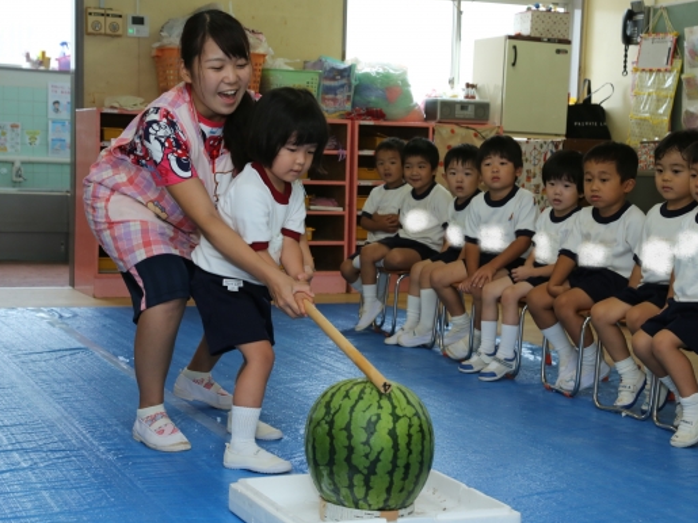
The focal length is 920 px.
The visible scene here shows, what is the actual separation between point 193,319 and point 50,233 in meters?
3.62

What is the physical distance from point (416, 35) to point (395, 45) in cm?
21

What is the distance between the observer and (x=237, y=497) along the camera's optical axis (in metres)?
2.07

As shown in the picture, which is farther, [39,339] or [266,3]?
[266,3]

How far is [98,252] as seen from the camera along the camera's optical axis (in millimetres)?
5875

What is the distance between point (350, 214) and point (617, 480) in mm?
4043

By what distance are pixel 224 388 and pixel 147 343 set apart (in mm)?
903

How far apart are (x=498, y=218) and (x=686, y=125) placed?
3226mm

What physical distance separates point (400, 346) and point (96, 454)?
219 centimetres

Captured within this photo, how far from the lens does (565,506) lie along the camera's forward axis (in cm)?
226

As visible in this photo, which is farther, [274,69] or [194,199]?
[274,69]

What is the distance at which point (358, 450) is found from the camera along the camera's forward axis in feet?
6.06

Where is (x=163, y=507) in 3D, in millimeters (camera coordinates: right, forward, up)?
(-432, 2144, -573)

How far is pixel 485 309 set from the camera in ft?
13.0

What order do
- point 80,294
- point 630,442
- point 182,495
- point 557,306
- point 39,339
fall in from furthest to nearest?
point 80,294 → point 39,339 → point 557,306 → point 630,442 → point 182,495

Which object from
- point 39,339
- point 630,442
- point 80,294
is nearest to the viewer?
point 630,442

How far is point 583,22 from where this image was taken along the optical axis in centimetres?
769

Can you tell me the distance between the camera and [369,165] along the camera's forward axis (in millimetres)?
6553

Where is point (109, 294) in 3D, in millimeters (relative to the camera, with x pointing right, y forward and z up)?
(-1538, 5903, -213)

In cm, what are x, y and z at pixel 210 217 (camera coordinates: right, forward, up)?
(-37, 244, 12)

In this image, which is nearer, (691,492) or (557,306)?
(691,492)

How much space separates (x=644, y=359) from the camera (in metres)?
3.05

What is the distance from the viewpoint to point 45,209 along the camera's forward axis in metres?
7.99
